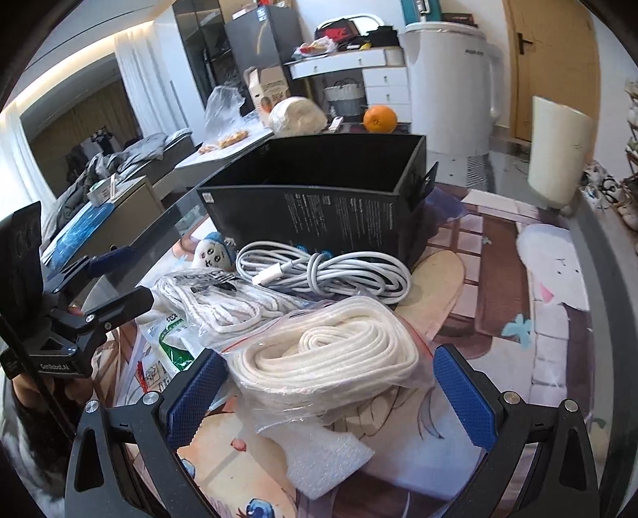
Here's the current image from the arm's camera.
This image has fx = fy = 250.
[request] Tell me the distance between the camera and the spot at pixel (510, 287).
[reply] 0.141 m
[request] Tell me the distance between the camera and the spot at pixel (484, 228).
[reply] 0.189 m
[request] Tell me the distance between the camera and the spot at pixel (237, 448).
[reply] 0.105 m
[request] Tell me the distance between the camera and the spot at pixel (344, 371).
[reply] 0.094 m
[request] Tell me the distance between the camera and the spot at pixel (408, 347).
[reply] 0.104 m
[request] Tell me the distance between the camera and the spot at pixel (323, 485).
[reply] 0.071 m
